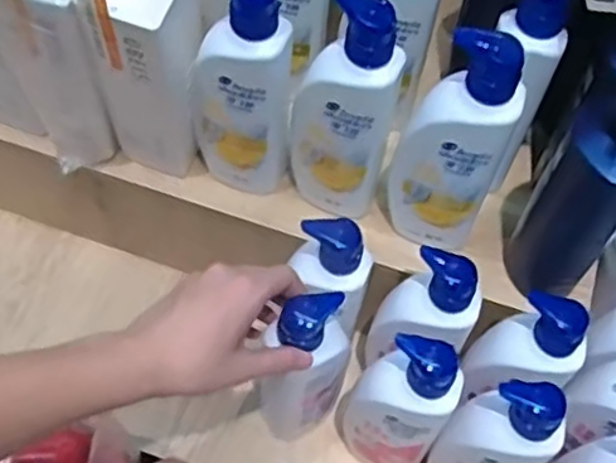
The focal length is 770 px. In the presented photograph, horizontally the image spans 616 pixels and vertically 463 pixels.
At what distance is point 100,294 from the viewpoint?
2.695 ft

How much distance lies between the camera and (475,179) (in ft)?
1.98

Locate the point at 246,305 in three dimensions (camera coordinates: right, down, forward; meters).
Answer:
(-0.043, 0.052, 0.534)

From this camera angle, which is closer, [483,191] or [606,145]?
[606,145]

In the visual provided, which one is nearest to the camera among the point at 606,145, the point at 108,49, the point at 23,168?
the point at 606,145

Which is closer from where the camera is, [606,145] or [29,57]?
[606,145]

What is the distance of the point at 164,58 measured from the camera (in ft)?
1.97

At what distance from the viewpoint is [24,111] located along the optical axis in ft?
2.33

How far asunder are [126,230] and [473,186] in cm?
35.6

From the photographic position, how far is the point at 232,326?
0.53 metres

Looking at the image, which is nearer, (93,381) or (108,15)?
(93,381)

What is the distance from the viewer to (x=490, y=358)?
646 mm

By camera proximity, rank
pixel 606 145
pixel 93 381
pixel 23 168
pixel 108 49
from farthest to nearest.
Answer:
pixel 23 168, pixel 108 49, pixel 606 145, pixel 93 381

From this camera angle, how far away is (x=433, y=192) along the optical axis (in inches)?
25.17

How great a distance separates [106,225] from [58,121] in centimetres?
14.0

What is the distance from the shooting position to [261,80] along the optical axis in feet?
1.96

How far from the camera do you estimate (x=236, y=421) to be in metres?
0.75

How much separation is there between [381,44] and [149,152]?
242 mm

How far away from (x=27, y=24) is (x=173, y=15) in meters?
0.11

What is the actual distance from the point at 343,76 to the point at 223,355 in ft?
0.73

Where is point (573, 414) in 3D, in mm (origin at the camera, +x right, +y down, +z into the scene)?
(224, 154, 648)

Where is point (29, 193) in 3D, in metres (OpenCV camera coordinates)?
(-0.299, -0.041, 0.822)

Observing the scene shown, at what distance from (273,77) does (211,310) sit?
0.640ft
